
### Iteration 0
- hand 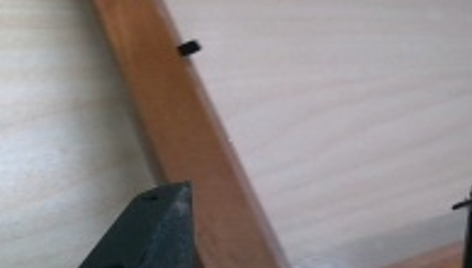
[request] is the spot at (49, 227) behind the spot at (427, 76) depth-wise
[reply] No

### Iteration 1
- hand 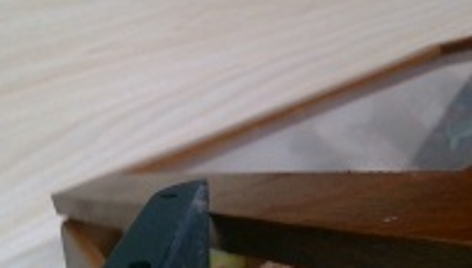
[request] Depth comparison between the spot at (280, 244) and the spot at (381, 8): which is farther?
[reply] The spot at (381, 8)
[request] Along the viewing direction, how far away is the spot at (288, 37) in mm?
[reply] Around 436 mm
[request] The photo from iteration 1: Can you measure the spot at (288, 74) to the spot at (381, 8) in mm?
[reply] Around 157 mm
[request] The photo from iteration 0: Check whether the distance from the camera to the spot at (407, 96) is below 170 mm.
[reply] No
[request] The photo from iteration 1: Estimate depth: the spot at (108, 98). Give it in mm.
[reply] Around 348 mm
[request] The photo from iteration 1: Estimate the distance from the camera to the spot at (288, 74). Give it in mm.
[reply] Around 400 mm
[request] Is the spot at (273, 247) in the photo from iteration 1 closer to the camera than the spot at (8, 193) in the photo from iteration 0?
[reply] Yes
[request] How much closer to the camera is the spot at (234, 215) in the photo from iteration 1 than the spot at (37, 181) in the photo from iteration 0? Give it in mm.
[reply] 53 mm
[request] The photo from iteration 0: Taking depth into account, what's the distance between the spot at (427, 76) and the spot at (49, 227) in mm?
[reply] Around 175 mm
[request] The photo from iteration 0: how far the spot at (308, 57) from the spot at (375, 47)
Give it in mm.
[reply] Around 39 mm
